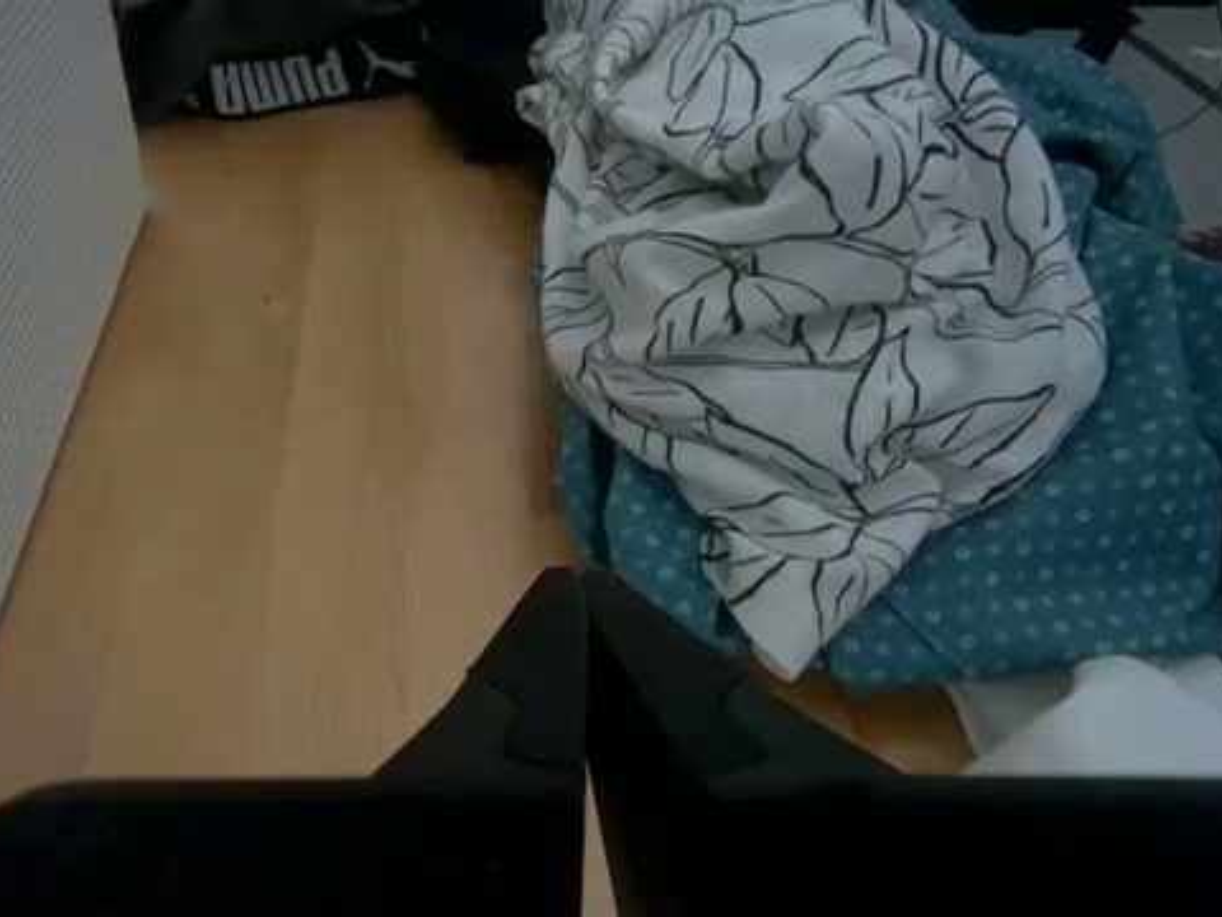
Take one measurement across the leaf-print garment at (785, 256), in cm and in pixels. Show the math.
Actual size ≈ 15.0 cm
Edges: (581, 407), (1003, 96)
Size in pixels = √((1003 − 581)² + (407 − 96)²) = 524 px
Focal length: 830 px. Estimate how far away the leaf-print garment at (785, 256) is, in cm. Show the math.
Distance from the camera = focal length × actual size ÷ size in pixels = 830 × 15.0 ÷ 524 = 23.8 cm
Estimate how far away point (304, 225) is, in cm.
33.8
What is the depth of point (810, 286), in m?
0.219
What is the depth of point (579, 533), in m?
0.247
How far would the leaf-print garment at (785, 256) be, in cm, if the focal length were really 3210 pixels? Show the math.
Distance from the camera = focal length × actual size ÷ size in pixels = 3210 × 15.0 ÷ 524 = 91.9 cm
